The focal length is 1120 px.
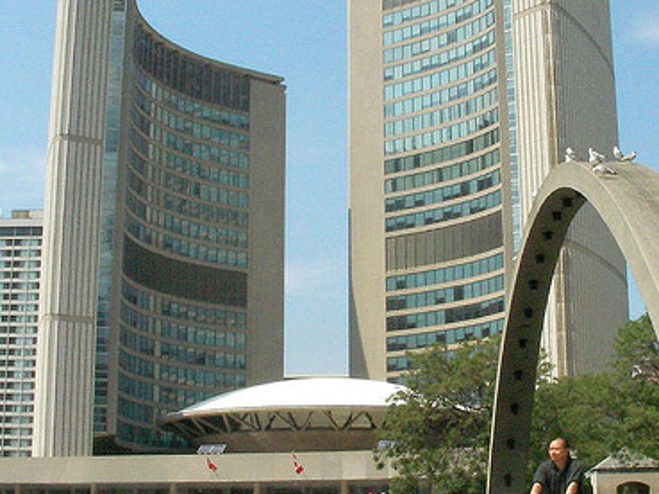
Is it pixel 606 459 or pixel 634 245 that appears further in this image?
pixel 606 459

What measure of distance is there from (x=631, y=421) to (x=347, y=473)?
29981 millimetres

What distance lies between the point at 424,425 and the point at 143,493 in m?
38.6

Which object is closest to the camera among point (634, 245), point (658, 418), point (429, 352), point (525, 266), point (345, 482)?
point (634, 245)

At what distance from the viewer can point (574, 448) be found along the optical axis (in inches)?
1961

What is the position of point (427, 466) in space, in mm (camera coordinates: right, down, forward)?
(4025, 8983, 45784)

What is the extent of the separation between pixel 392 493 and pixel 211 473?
23447 millimetres

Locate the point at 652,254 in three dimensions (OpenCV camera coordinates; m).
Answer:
(4.25, 0.10, 14.59)

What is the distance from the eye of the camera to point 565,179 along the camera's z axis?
18.9m

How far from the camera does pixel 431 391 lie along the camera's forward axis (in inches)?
1813

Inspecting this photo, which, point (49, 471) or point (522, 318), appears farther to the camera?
point (49, 471)

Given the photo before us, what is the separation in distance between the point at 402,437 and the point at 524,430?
2363 cm

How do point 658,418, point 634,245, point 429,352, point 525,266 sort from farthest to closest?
point 429,352
point 658,418
point 525,266
point 634,245

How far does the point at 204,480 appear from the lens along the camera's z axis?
7178 cm

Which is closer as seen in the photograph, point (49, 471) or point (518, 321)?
point (518, 321)

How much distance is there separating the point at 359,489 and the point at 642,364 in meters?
31.0

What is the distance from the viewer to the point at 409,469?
46.5 meters

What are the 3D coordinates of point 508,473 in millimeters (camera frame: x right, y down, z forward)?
(3812, 4838, 23817)

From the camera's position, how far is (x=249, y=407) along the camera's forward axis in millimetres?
79909

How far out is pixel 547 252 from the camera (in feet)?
70.8

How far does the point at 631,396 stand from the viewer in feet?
144

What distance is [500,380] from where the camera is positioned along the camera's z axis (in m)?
23.5

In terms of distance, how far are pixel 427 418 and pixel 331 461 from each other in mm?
24176
